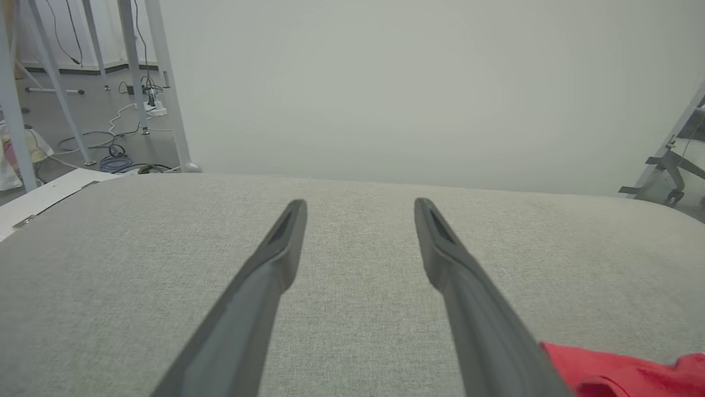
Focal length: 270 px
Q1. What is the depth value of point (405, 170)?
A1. ~26.7 in

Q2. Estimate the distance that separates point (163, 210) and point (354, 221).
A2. ~9.2 in

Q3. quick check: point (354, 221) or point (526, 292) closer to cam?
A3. point (526, 292)

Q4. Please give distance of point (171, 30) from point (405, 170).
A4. ~22.6 in

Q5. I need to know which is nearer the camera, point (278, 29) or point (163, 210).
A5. point (163, 210)

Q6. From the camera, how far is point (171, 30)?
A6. ~19.6 in

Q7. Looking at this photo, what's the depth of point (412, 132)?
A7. ~24.5 in

